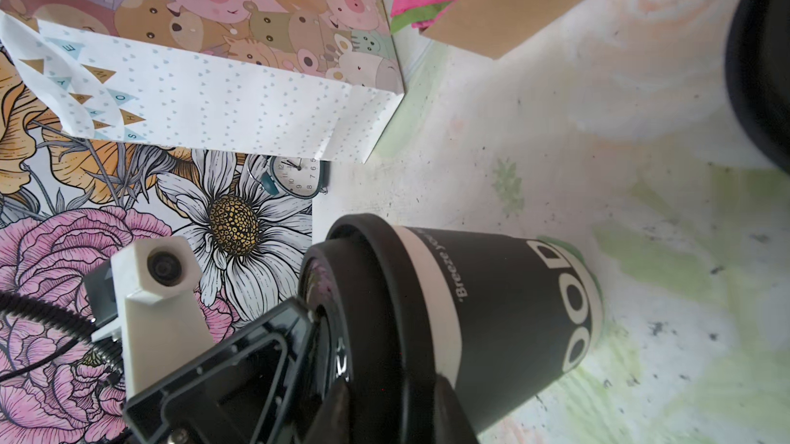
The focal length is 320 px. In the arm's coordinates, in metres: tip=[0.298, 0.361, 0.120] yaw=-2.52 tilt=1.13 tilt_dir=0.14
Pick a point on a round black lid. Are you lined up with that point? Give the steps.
Round black lid: pixel (377, 304)
Spot straight below the gripper: (488, 361)
Error right in the image ≈ -0.006 m
Error up in the image ≈ 0.022 m
Image right, in the arm's axes = (cos(yaw), sin(yaw)) = (cos(-2.52), sin(-2.52)) = (-0.813, -0.582)
Image up, in the arm's axes = (-sin(yaw), cos(yaw)) = (0.582, -0.813)
Move = error right · image right + error up · image up = -0.006 · (-0.813, -0.582) + 0.022 · (0.582, -0.813) = (0.018, -0.014) m
Goal = tip + move = (0.298, 0.361) + (0.018, -0.014) = (0.316, 0.347) m
Distance to move = √(0.018² + (-0.014)²) = 0.023 m
Lined up (within 0.02 m)? 0.023 ≥ 0.02, so no
